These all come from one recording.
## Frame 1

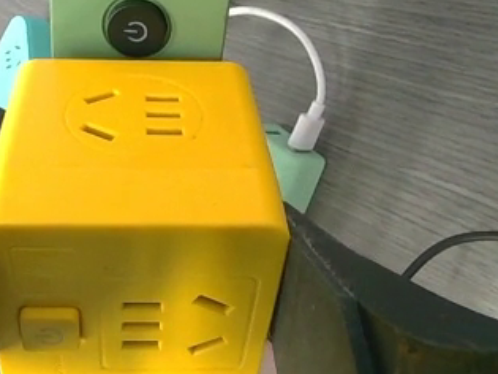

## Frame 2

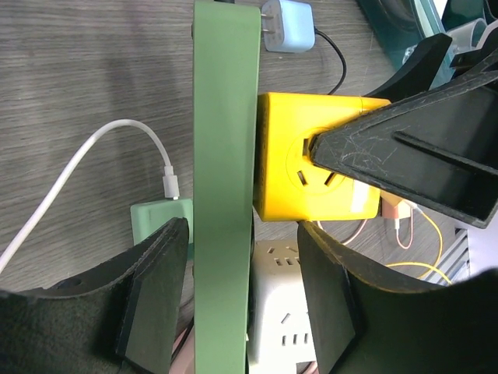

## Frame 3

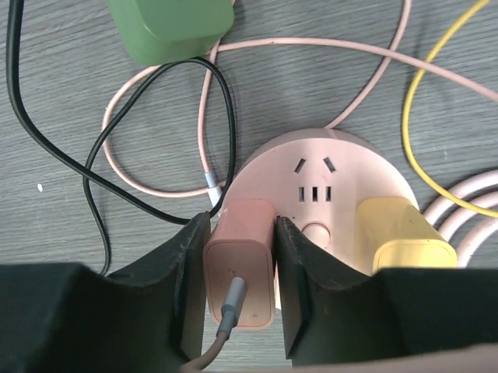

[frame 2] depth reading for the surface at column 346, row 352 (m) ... 0.079
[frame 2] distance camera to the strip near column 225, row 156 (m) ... 0.135
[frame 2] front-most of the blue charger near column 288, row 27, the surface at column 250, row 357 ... surface at column 250, row 357
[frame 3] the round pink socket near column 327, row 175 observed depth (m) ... 0.143
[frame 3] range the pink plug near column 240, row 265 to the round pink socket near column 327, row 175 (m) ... 0.059
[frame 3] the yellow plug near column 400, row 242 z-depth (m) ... 0.112
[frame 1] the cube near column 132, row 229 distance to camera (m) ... 0.109
